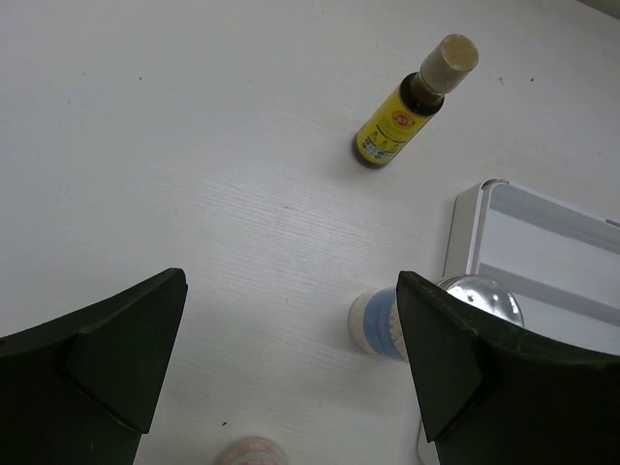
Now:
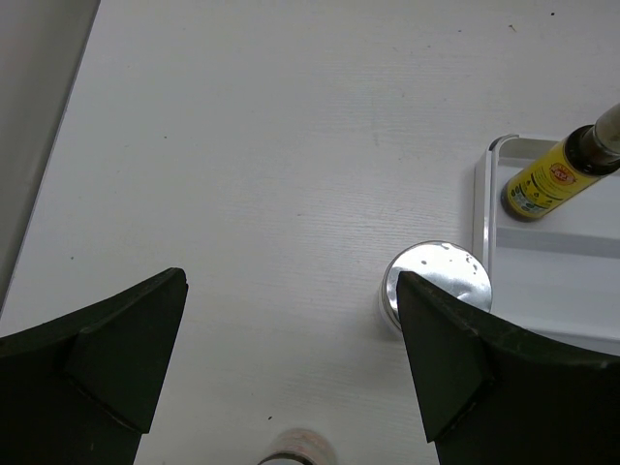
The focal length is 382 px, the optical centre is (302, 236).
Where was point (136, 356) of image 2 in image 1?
on the gripper
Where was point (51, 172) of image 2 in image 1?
out of view
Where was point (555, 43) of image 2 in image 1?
[530, 106]
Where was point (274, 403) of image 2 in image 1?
[231, 408]
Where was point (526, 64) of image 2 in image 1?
[507, 117]
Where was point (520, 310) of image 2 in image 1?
hidden
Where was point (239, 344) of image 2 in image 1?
[200, 338]
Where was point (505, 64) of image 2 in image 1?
[491, 111]
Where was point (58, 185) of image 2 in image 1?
out of view
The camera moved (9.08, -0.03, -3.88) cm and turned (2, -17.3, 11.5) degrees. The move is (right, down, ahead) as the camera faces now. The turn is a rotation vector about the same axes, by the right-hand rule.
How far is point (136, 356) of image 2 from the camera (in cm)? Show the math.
In image 1: it moves with the camera, so can't triangulate
Depth by eye ≈ 10.9 cm
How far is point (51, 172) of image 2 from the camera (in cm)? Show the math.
In image 1: out of view, so can't triangulate
Depth by eye ≈ 43.9 cm
